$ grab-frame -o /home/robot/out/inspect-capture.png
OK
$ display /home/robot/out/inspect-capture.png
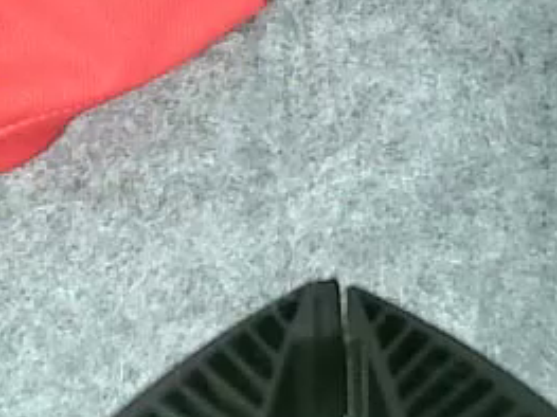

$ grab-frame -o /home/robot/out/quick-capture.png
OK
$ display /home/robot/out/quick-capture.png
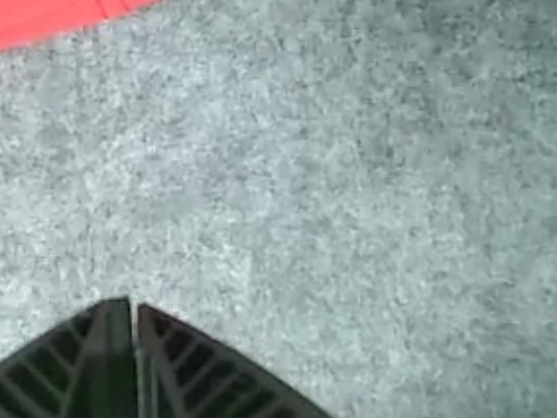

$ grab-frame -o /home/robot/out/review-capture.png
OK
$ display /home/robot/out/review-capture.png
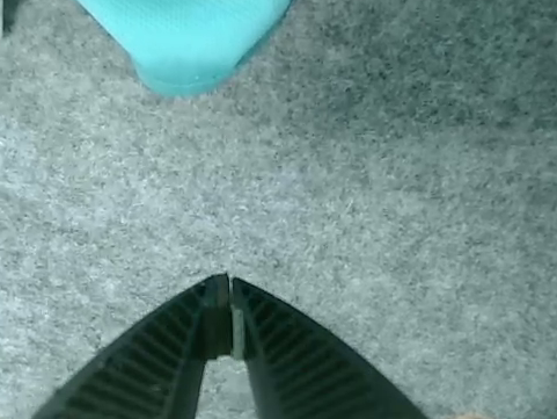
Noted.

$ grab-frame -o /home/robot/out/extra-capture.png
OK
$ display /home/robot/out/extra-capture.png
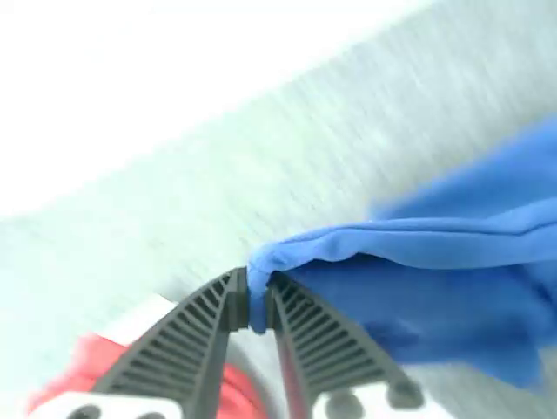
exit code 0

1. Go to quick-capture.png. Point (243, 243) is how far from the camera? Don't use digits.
two hundred thirty-eight millimetres
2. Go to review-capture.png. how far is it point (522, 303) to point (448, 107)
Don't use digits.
eighty-three millimetres
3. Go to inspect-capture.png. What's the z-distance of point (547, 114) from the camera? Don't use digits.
two hundred eight millimetres
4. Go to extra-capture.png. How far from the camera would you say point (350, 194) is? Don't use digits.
three hundred seventy-two millimetres
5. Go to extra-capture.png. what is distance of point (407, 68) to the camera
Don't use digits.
three hundred ninety-eight millimetres
